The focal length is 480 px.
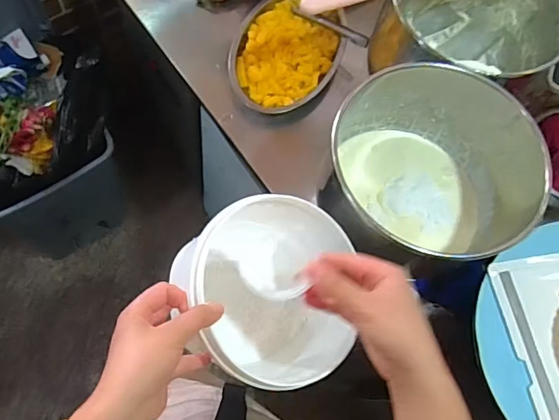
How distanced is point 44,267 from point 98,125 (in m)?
0.61

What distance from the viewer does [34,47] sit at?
1.03m

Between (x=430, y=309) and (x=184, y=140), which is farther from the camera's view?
(x=184, y=140)

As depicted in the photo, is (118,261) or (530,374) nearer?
(530,374)

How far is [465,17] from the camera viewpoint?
78.9cm

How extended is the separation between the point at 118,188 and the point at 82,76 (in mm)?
515

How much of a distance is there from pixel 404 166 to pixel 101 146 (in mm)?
691

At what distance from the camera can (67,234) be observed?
138.8cm

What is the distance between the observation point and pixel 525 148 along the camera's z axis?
22.14 inches

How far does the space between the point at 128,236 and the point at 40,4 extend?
2.218 ft

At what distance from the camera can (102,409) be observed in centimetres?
33.9

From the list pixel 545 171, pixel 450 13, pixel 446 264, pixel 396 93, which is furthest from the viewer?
pixel 450 13

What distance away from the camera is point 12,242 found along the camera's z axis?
1.37 metres

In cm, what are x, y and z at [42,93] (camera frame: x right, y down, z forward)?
(-52.3, -25.4, 100.3)

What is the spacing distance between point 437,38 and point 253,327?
1.860ft

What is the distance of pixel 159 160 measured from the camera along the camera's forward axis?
1245mm

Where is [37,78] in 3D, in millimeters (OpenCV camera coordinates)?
(-539, -291, 1015)

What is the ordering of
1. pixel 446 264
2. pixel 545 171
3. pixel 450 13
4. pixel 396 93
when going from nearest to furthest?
pixel 545 171 → pixel 396 93 → pixel 446 264 → pixel 450 13

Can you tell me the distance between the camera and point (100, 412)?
338 mm

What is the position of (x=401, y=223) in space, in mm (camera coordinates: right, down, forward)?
(154, 18, 641)

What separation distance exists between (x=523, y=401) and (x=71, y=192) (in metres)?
1.23

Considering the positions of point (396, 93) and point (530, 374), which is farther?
point (396, 93)

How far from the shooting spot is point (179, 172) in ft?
4.00
